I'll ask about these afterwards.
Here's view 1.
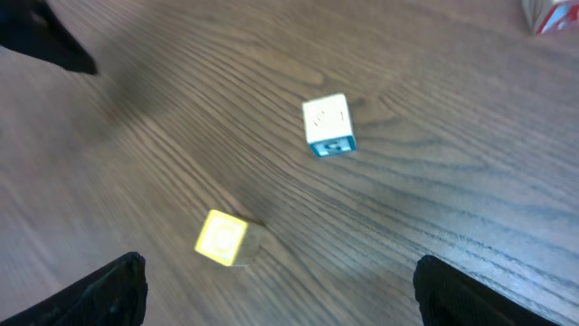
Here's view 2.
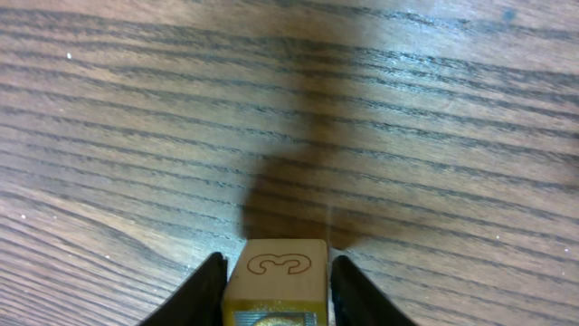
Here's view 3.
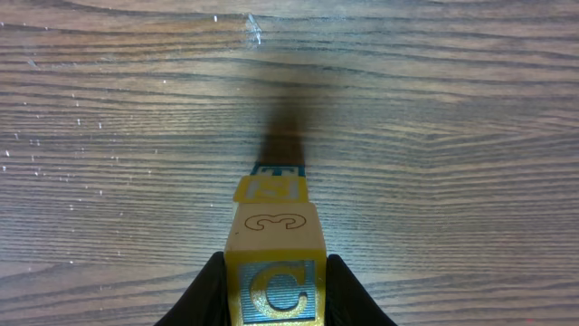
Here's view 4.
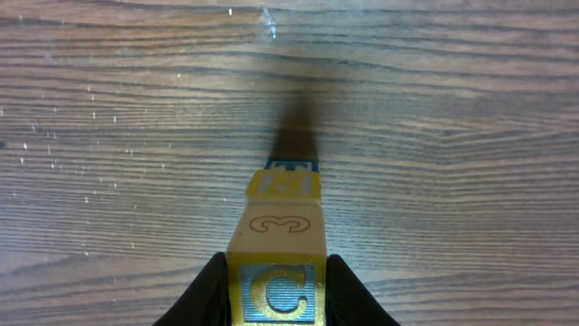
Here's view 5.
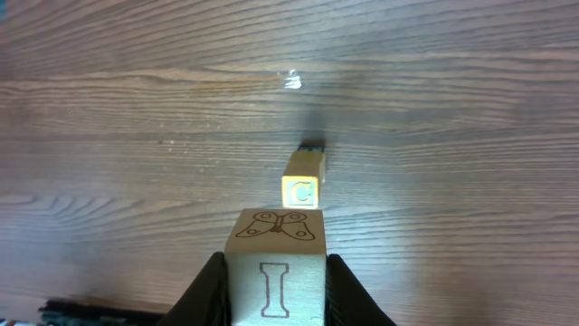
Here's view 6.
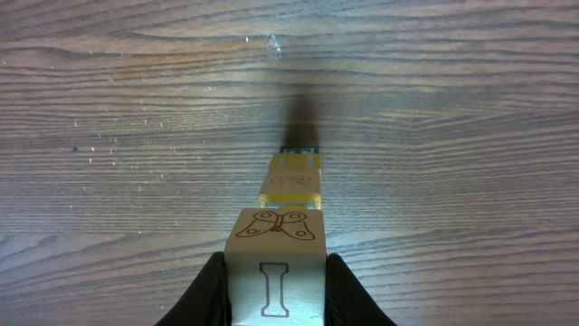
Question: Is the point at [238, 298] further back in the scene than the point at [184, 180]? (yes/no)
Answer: no

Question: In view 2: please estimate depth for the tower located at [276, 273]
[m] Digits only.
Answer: 0.085

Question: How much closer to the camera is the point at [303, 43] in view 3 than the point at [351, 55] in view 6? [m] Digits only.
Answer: 0.048

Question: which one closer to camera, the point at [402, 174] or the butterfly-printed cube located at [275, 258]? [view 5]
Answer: butterfly-printed cube located at [275, 258]

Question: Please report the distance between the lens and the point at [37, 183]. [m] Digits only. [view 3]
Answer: 0.183

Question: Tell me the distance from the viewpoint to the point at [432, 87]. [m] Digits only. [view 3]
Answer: 0.153

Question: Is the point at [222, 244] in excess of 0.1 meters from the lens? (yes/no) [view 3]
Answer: yes

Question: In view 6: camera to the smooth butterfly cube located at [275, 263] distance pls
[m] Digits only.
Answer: 0.083

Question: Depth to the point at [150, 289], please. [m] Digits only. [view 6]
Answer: 0.276

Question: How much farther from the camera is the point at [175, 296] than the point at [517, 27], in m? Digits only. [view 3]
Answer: 0.060

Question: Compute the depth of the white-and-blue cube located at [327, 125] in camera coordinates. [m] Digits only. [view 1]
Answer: 0.194

